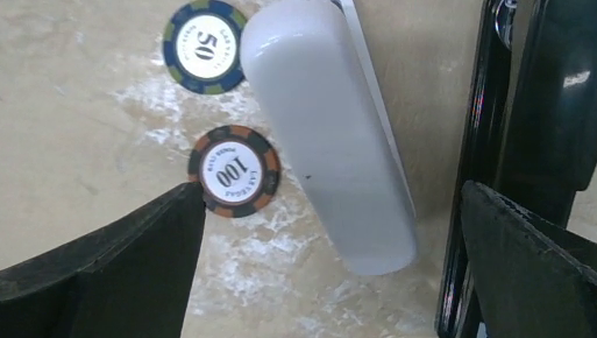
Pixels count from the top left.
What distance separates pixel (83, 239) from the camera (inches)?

4.3 in

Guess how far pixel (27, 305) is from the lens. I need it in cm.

7.1 cm

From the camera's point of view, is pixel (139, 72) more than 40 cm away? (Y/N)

N

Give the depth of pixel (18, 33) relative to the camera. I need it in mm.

231 mm

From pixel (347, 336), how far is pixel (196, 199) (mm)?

113 mm

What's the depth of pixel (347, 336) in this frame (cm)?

22.3 cm

